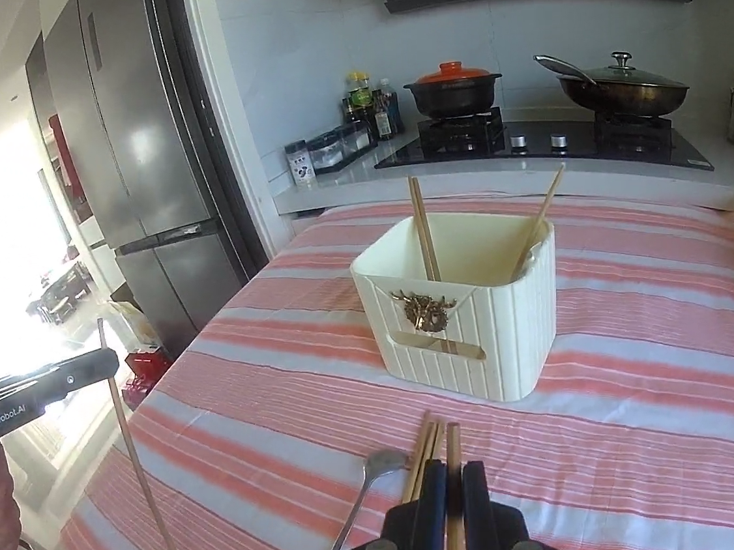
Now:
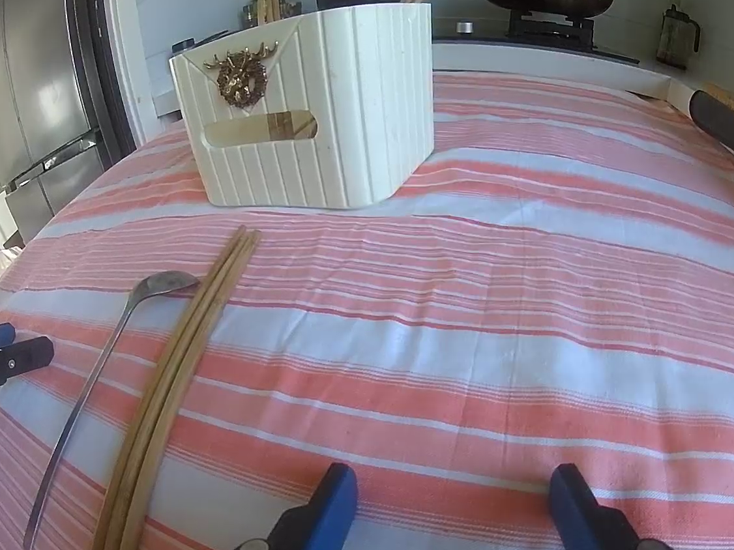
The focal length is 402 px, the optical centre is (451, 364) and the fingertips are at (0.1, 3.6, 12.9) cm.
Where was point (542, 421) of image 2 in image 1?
out of view
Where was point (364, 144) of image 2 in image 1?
[517, 365]
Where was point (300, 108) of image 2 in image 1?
[473, 343]
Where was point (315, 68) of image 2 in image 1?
[486, 324]
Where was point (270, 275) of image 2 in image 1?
[461, 460]
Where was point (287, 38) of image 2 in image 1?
[464, 299]
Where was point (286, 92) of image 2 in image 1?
[462, 331]
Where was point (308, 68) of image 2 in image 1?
[480, 322]
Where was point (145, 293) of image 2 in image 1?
[379, 469]
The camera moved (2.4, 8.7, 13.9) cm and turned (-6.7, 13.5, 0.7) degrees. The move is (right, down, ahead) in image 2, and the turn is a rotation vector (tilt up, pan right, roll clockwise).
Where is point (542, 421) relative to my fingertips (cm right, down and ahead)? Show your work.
In image 1: out of view, so can't triangulate
Depth by eye ≈ 13.5 cm
Right of the camera = (x - centre x) * depth / focal length = (542 - 451) * 13.5 / 402 = 3.1 cm
Down from the camera = (y - centre y) * depth / focal length = (421 - 364) * 13.5 / 402 = 1.9 cm
From the fingertips = (right, down, depth) - fingertips = (3.1, 1.9, 13.5) - (0.1, 3.6, 12.9) = (3.0, -1.7, 0.6) cm
If I closed now, would that point be between the fingertips? maybe
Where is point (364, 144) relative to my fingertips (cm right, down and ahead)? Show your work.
In image 1: (517, 365)
Lens distortion: too large to triangulate
Depth by eye ≈ 19.7 cm
Right of the camera ≈ -4.9 cm
Down from the camera ≈ -12.3 cm
From the fingertips = (right, down, depth) - fingertips = (-4.9, -12.3, 19.7) - (0.1, 3.6, 12.9) = (-5.0, -15.9, 6.8) cm
If I closed now, would that point be between the fingertips? no
